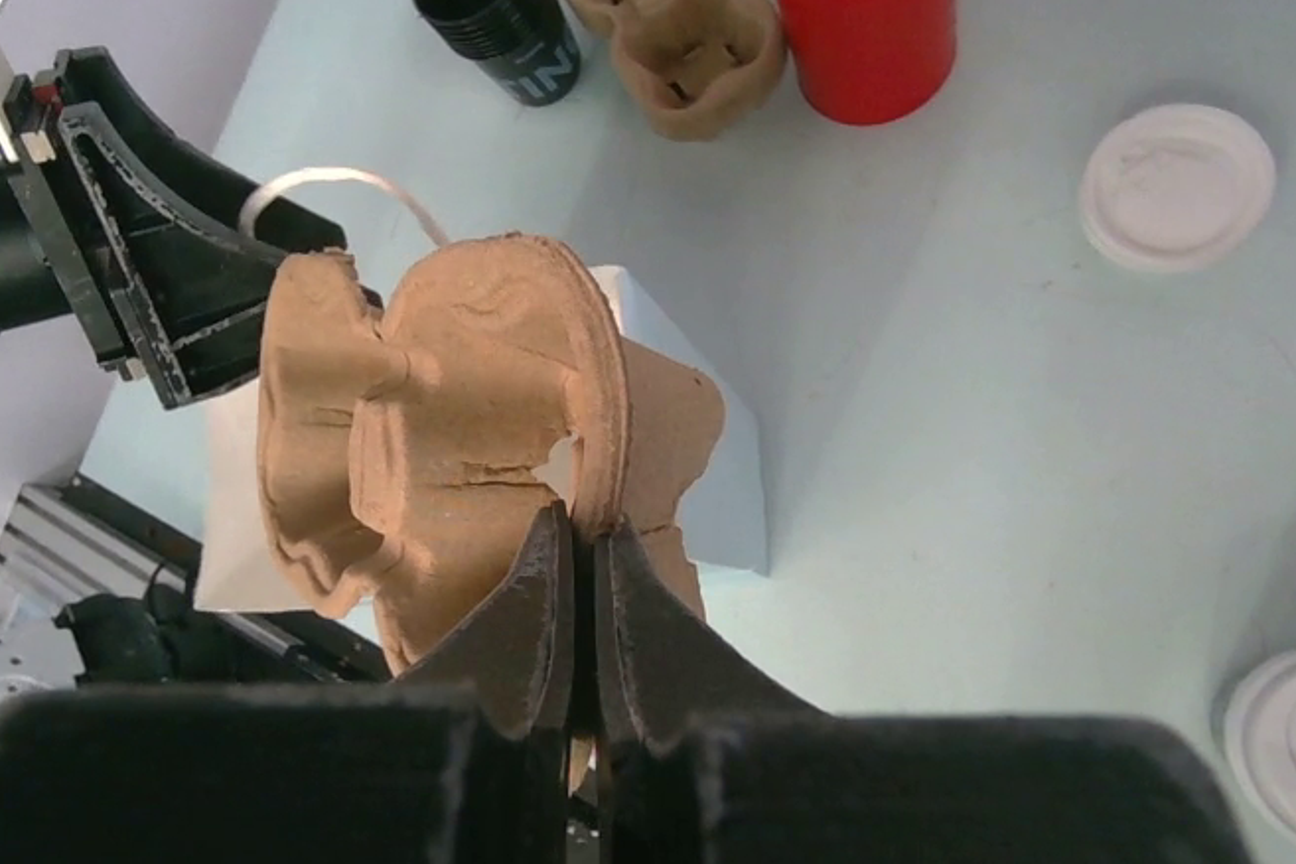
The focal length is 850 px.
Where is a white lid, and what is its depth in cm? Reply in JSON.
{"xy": [1176, 184], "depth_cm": 47.9}
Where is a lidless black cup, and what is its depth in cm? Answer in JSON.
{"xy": [521, 16], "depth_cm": 57.4}
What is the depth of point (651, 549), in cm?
14.5
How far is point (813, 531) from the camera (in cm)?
54.4
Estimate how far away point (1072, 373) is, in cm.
50.5
